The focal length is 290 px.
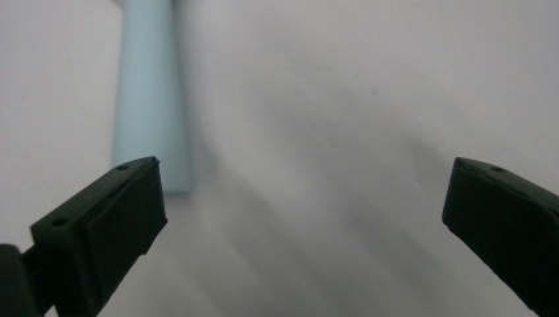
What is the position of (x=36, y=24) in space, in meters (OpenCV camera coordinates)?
(-0.123, -0.068, 0.144)

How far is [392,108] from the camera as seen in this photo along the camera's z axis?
0.449 ft

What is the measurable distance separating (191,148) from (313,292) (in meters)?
0.08

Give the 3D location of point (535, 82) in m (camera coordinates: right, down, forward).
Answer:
(0.125, -0.037, 0.139)

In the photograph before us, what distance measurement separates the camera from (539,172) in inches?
5.16

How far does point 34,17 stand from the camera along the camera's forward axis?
145 millimetres

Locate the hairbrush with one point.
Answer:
(150,99)

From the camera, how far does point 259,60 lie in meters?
0.14

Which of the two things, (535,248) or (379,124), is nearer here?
(535,248)

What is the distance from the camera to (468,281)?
123mm

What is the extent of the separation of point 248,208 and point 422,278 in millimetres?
82

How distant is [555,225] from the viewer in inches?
2.24

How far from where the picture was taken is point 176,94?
135 millimetres

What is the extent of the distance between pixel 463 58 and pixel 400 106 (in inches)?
1.63

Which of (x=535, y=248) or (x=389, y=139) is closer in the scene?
(x=535, y=248)

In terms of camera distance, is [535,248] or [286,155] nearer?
[535,248]

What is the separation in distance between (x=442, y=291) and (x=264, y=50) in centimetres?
13.7

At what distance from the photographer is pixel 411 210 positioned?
129 mm
